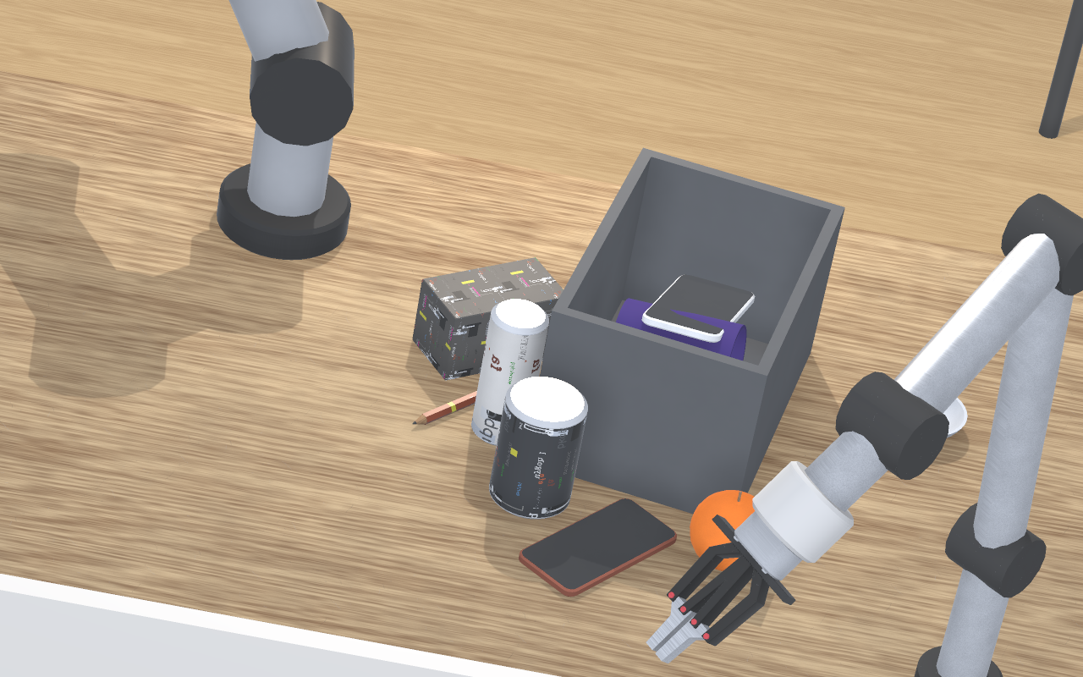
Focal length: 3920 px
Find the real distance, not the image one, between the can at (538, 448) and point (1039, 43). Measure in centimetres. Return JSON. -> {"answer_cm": 245}
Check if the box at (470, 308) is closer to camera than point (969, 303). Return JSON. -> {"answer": false}
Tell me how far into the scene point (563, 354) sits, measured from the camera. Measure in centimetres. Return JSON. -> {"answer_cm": 349}
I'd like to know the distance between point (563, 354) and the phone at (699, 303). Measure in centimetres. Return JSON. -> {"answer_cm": 20}
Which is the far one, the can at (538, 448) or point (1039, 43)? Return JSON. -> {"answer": "point (1039, 43)"}
